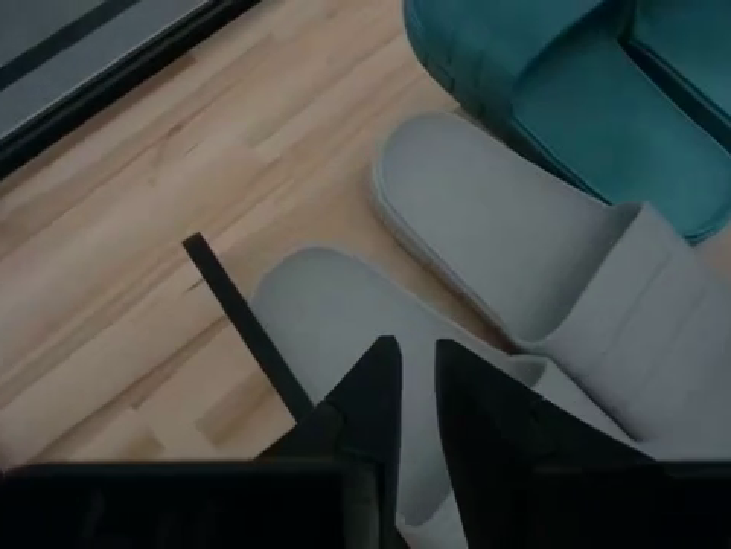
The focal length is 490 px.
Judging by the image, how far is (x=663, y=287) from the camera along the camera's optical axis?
0.776ft

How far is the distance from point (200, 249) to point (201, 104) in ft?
0.956

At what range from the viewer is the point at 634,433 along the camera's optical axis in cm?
22.8

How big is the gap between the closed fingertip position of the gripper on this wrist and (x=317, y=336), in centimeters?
14.7

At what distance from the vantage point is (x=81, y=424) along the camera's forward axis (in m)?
0.402

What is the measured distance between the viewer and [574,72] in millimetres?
297

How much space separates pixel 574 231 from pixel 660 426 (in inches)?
4.28

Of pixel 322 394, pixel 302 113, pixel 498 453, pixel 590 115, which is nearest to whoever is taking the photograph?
pixel 498 453

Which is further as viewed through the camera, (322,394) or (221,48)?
(221,48)

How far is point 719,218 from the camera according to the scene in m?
0.274

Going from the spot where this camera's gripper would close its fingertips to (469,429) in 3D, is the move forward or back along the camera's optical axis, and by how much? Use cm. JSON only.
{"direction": "back", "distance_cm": 3.0}

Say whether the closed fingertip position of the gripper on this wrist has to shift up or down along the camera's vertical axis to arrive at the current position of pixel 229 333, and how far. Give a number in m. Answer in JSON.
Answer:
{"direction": "down", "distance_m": 0.031}

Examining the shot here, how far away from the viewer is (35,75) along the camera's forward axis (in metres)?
0.502

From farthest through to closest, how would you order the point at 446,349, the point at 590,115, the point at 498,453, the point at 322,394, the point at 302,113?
the point at 302,113, the point at 590,115, the point at 322,394, the point at 446,349, the point at 498,453

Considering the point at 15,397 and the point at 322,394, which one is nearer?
the point at 322,394

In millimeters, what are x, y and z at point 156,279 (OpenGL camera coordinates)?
(-186, -5, -439)

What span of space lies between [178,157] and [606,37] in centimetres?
37.2

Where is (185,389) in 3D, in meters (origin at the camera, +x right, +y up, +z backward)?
(-0.151, -0.096, -0.412)

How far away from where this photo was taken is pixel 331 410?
7.1 centimetres

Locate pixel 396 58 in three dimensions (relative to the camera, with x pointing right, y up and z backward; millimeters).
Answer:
(33, 225, -516)

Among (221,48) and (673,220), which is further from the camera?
(221,48)

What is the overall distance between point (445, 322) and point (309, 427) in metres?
0.198

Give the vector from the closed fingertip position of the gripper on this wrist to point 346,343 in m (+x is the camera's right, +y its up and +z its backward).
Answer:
(-0.021, -0.015, -0.142)

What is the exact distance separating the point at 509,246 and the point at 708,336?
106 millimetres

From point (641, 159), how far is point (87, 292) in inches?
17.31

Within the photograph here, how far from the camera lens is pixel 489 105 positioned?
0.979 feet

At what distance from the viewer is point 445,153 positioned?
0.281 meters
